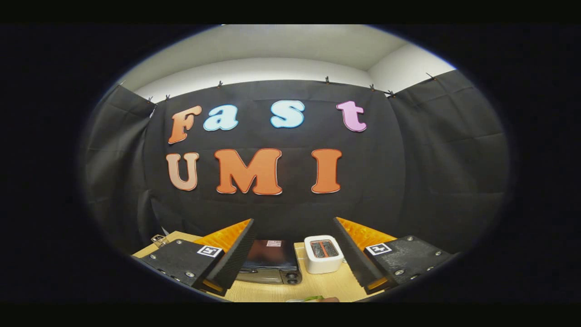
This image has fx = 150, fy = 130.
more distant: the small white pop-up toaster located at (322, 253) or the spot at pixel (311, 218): The spot at pixel (311, 218).
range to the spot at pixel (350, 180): 767 mm.
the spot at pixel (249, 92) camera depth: 759 mm.
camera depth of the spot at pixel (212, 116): 728 mm.
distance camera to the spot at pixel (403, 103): 759 mm.
